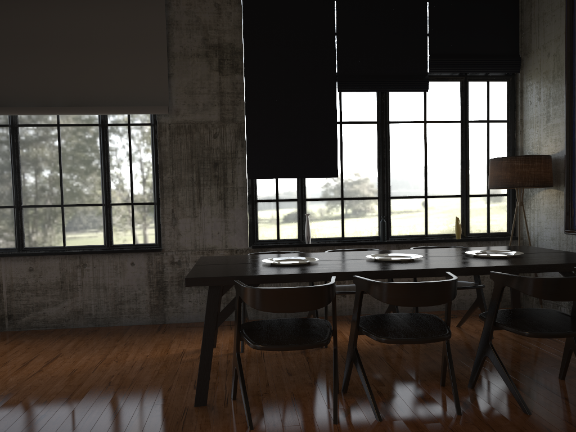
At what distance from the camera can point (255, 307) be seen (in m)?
3.37

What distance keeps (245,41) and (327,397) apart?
15.3ft

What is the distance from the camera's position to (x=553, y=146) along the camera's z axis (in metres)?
6.28

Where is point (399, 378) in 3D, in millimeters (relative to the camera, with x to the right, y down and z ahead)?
(968, 1278, 4343)

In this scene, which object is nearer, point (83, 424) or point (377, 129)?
point (83, 424)

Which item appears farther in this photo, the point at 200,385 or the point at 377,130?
the point at 377,130

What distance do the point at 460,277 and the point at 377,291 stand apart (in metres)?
3.92

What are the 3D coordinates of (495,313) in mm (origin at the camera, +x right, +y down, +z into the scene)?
(1587, 622, 3808)

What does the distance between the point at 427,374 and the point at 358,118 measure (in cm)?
370

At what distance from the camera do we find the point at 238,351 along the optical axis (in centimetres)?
376

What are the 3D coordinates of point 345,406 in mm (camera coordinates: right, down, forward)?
(433, 1323, 3783)

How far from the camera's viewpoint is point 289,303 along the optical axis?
3333 millimetres

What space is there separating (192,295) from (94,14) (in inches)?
148

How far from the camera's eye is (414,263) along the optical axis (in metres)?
4.33

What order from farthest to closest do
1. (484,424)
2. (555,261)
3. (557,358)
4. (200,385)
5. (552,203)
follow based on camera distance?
(552,203), (557,358), (555,261), (200,385), (484,424)

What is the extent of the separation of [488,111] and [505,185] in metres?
1.45

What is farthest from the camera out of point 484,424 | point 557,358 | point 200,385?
point 557,358

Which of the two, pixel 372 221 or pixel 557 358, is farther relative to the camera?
pixel 372 221

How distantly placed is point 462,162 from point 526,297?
2.10 metres

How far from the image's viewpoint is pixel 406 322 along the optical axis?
3.91m

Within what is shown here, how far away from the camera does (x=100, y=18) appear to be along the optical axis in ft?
20.6

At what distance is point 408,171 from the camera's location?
6.93m

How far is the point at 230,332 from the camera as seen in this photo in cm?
607
